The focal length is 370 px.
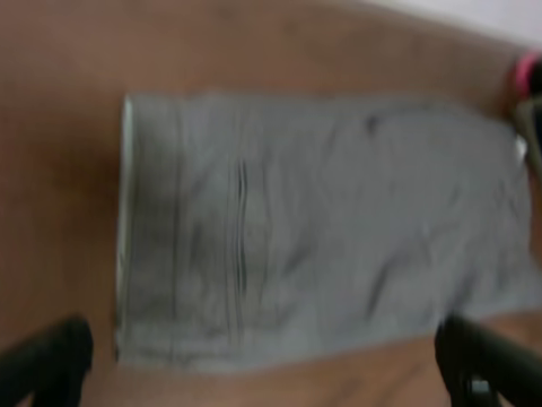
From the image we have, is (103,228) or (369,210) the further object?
(369,210)

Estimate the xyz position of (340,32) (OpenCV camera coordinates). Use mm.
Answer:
(103, -255, 547)

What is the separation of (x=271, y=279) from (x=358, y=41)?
405 mm

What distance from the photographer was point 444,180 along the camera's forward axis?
504 mm

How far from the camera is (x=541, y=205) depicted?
581mm

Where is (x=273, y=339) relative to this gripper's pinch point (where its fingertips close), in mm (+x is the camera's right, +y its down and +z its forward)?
(5, 85, 226)

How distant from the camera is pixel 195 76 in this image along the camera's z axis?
403 millimetres

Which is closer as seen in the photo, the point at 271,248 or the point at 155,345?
the point at 155,345

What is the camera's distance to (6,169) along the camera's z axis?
11.33 inches

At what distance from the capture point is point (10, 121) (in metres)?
0.304

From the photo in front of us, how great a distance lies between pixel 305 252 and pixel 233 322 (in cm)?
10.2

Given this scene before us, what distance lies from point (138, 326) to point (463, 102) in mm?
597

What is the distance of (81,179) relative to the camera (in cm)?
30.9

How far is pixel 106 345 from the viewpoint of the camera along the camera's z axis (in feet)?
0.879

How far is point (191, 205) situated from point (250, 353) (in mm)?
140

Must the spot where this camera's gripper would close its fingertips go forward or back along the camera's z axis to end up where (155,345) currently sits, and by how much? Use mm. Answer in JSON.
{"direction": "forward", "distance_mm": 186}

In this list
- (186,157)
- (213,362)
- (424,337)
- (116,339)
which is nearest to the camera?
(116,339)

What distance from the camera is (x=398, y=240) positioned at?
42.8cm

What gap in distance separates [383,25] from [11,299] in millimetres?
622

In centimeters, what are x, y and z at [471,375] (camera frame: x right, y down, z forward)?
(4.5, 3.9, 8.2)

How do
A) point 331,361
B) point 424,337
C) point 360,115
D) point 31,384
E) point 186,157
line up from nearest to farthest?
point 31,384 < point 331,361 < point 186,157 < point 424,337 < point 360,115

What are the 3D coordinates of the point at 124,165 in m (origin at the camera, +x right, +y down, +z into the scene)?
(-0.132, -0.034, 0.329)

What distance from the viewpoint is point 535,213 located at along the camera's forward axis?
1.858 feet

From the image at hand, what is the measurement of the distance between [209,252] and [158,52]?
0.227m

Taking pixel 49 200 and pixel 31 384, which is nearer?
pixel 31 384

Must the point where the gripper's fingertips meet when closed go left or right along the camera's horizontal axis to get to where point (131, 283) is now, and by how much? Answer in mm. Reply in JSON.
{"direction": "left", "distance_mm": 110}

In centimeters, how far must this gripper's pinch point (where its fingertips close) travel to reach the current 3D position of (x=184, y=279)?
22.9
